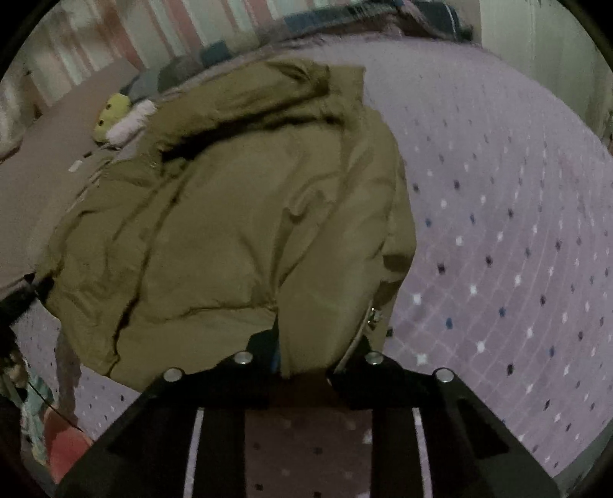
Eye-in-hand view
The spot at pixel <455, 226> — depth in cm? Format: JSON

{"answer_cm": 19.8}

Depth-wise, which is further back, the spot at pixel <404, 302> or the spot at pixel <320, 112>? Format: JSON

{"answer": "spot at pixel <320, 112>"}

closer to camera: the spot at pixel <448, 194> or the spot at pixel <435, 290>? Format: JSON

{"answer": "spot at pixel <435, 290>"}

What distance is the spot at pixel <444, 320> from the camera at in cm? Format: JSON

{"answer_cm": 15.8}

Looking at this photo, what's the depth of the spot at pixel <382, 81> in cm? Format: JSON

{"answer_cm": 41.3}

